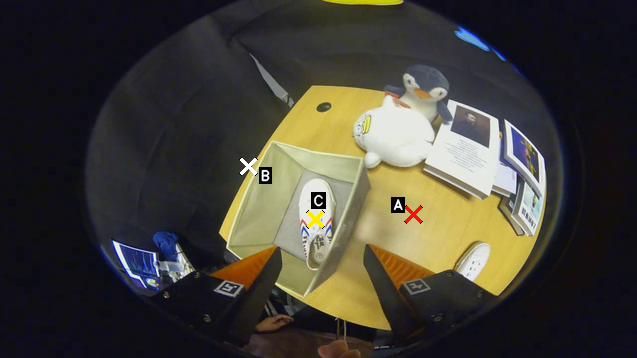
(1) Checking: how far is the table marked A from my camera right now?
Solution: Approximately 33.9 cm
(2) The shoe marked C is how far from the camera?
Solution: Approximately 33.6 cm
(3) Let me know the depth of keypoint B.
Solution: Approximately 95.3 cm
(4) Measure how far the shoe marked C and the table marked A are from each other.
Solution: Approximately 22.8 cm
